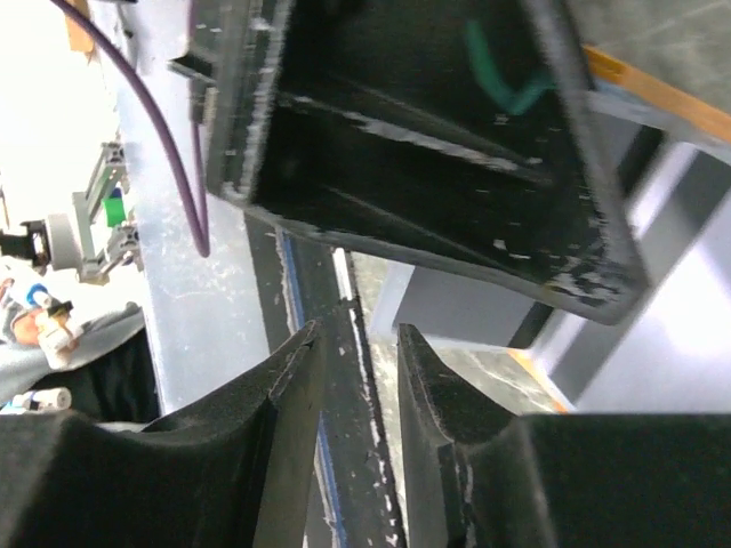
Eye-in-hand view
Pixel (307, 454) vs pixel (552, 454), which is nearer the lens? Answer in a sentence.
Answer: Of pixel (307, 454) and pixel (552, 454), the camera is closer to pixel (552, 454).
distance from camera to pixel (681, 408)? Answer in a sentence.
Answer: From where the picture was taken, pixel (681, 408) is about 13.1 cm away.
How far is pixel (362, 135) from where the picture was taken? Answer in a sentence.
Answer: The z-distance from the camera to pixel (362, 135) is 8.9 cm.
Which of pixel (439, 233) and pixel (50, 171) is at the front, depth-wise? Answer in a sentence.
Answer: Pixel (439, 233) and pixel (50, 171) differ in depth, and the closer of them is pixel (439, 233).
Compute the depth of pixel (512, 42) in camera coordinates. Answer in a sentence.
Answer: From the lens, pixel (512, 42) is about 8.0 cm away.
